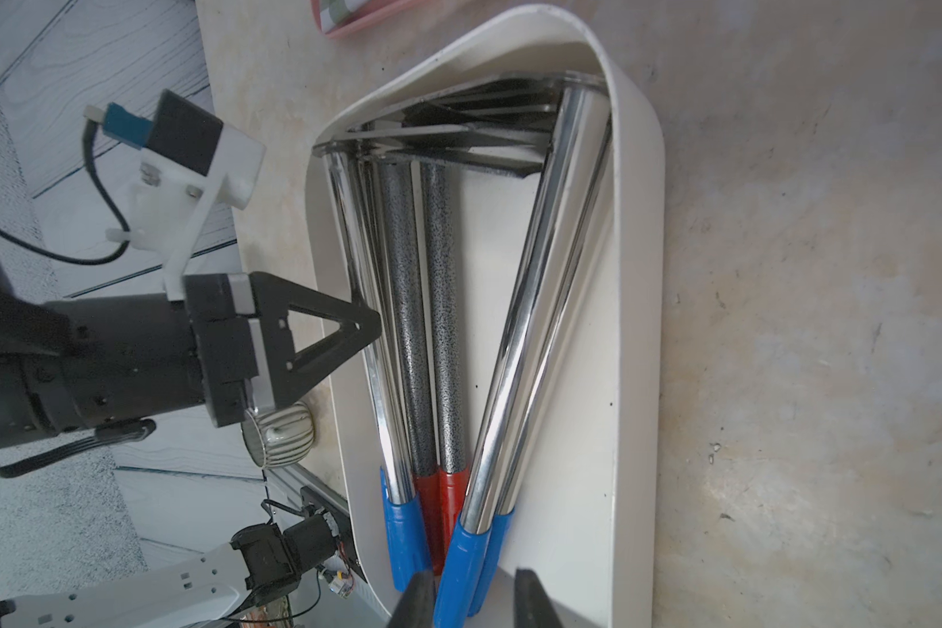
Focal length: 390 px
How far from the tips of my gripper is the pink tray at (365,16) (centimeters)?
38.4
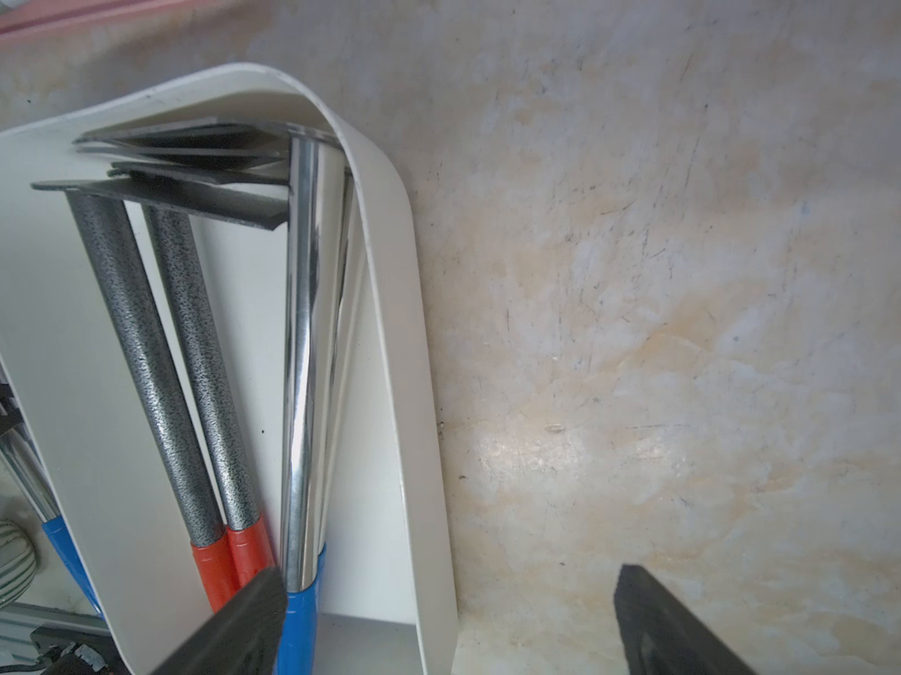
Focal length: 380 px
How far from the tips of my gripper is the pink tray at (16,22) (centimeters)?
42.0
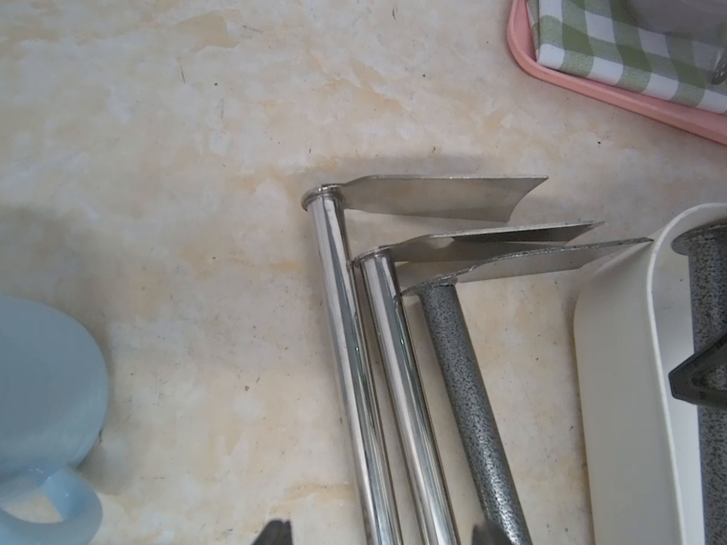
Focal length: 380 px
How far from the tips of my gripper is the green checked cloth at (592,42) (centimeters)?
34.6
